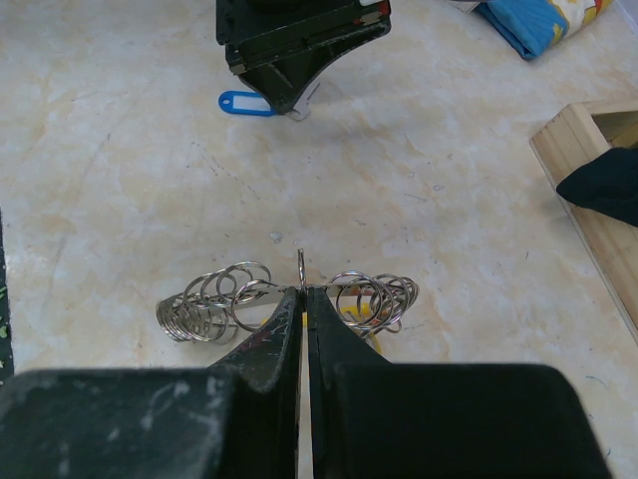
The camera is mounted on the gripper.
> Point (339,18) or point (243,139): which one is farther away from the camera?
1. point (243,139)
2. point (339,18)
1
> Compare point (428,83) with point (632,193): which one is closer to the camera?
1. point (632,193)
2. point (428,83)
1
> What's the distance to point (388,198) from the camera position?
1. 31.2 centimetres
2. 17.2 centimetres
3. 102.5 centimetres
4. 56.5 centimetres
1
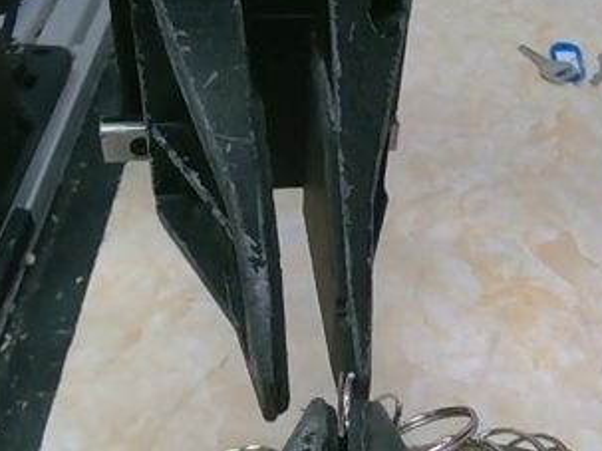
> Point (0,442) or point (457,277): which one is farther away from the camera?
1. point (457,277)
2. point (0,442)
1
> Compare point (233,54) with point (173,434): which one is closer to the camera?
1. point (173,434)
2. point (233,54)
2
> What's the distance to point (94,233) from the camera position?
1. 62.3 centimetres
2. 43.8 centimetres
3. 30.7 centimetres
2
